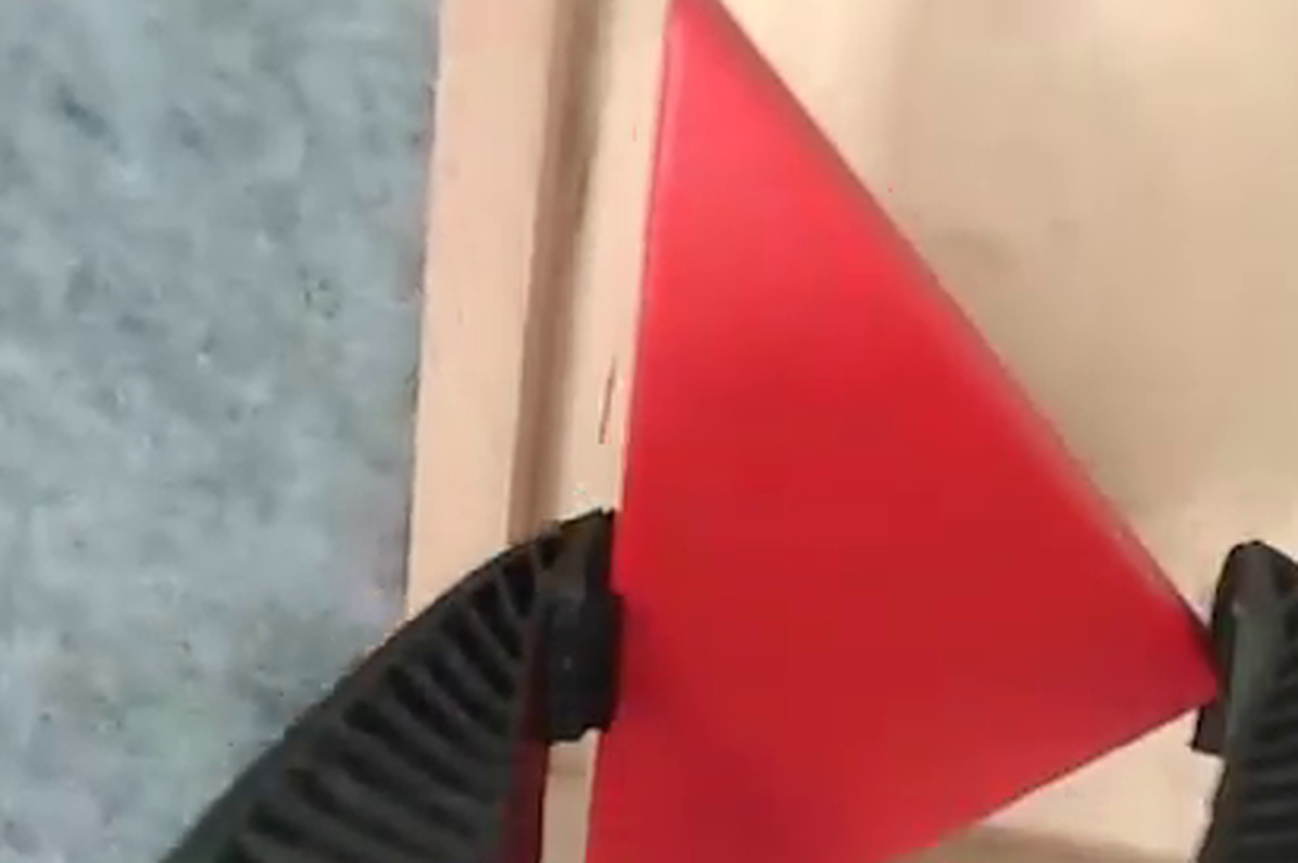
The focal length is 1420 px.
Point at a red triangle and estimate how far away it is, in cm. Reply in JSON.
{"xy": [896, 618], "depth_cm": 11.6}
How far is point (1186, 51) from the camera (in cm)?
13.0
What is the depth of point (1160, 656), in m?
0.116
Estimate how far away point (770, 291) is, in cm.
10.5
